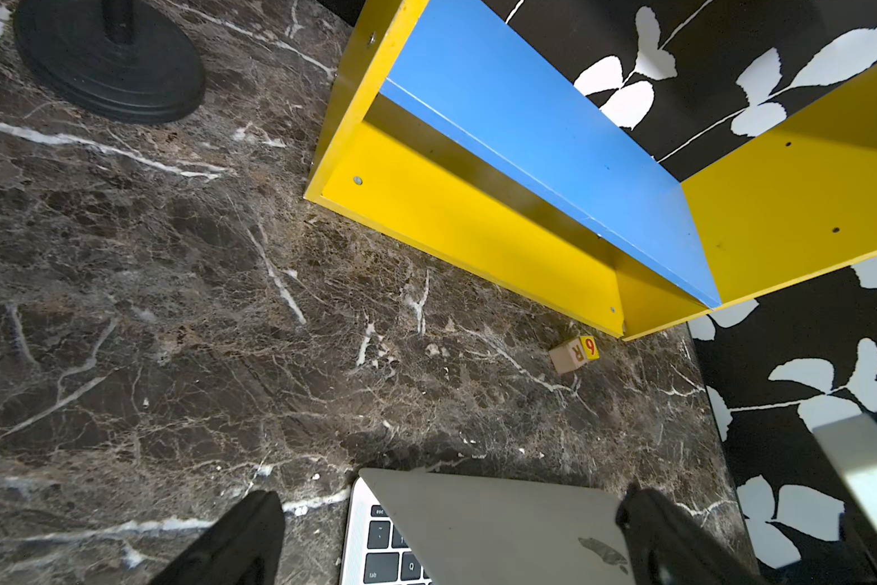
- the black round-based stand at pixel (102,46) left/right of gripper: left
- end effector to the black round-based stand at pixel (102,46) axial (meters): 0.251
